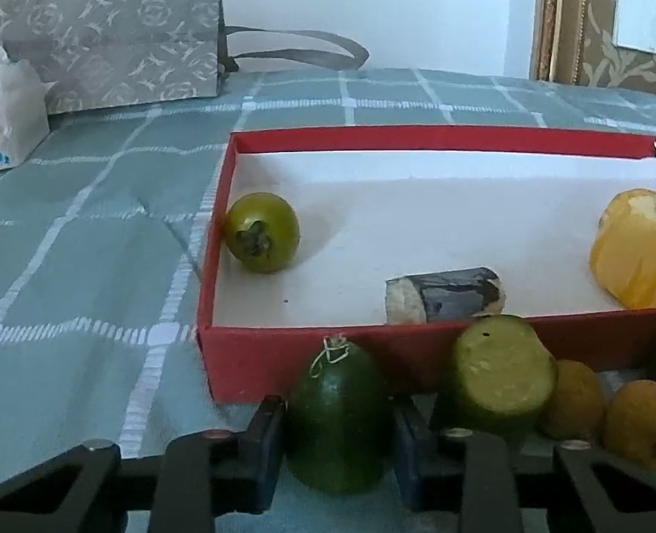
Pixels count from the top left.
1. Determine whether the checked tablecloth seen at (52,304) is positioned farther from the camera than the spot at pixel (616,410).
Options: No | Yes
Yes
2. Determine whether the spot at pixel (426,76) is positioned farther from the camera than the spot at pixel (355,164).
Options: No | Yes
Yes
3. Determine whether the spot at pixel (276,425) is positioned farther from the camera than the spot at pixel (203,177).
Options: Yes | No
No
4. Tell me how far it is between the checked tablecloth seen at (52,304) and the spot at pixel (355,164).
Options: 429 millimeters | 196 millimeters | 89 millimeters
196 millimeters
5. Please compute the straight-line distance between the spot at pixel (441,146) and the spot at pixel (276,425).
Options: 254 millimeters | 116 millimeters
254 millimeters
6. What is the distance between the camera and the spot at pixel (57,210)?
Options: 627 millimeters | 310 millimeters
310 millimeters
